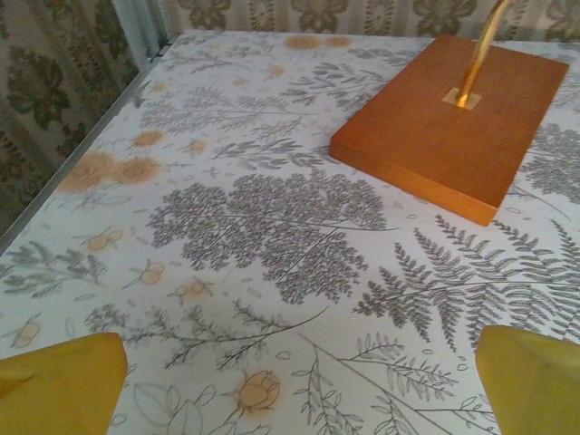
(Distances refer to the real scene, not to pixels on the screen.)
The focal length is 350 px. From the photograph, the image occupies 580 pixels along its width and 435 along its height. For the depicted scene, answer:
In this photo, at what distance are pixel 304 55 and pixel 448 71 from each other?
5.86 inches

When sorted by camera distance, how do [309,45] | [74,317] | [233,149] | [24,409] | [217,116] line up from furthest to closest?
[309,45]
[217,116]
[233,149]
[74,317]
[24,409]

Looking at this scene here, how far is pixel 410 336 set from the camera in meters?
0.181

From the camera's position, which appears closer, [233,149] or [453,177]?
[453,177]

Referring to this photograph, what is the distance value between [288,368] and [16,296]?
16.5 centimetres

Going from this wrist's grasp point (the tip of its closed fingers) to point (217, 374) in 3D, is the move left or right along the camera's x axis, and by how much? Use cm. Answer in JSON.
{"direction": "left", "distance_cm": 3.9}

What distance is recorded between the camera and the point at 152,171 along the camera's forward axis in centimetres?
26.8

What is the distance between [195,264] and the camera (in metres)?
0.214

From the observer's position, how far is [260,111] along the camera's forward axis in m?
0.315

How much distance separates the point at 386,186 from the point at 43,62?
32.5 centimetres

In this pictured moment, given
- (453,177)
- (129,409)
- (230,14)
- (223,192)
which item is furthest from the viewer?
(230,14)

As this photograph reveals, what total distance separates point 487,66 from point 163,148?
0.966 feet

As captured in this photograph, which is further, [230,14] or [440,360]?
[230,14]

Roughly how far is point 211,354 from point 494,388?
0.133 meters

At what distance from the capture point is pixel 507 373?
81 mm

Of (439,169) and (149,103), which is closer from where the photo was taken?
(439,169)

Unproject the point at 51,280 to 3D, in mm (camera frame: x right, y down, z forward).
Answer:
(-146, 38, 210)

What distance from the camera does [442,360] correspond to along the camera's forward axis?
0.567ft

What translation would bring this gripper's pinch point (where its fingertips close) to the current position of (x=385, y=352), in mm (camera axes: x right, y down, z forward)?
(45, 33, 82)

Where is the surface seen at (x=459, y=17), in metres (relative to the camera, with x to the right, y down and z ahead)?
(0.187, -0.226, 0.393)

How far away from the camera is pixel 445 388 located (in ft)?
0.540

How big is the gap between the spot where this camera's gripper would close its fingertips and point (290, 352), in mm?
91

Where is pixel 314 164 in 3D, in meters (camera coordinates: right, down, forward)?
(0.016, -0.040, 0.267)

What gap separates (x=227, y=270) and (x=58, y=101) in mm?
271

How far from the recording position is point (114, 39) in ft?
1.343

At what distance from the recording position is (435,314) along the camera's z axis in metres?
0.188

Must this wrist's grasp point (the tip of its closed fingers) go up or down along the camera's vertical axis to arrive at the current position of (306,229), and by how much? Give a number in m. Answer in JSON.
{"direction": "up", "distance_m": 0.027}
